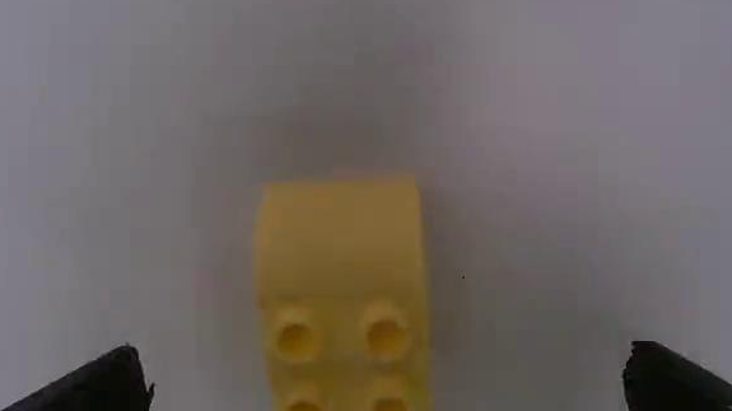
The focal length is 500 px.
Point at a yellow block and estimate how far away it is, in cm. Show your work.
Pixel: (346, 309)
Endpoints: (257, 312), (428, 302)
Span in the image = sqrt((428 - 257)^2 + (312 - 302)^2) = 171 px
Physical span: about 3.1 cm
Distance = focal length * physical span / span in the image = 500 * 3.1 / 171 = 9.1 cm
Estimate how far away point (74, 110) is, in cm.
10.3
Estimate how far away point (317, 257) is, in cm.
8.8
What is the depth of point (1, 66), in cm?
10.1
